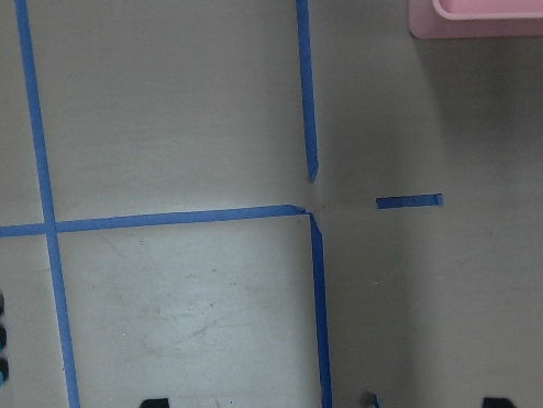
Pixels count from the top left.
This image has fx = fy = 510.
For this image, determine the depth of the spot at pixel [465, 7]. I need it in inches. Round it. The depth is 17 inches.
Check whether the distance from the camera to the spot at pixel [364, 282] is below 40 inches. Yes
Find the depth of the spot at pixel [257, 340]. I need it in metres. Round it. I'd estimate 0.48 metres.
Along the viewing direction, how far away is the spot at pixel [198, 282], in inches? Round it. Roughly 19 inches from the viewpoint.
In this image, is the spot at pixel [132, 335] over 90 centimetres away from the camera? No
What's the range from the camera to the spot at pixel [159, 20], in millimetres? About 450 millimetres.
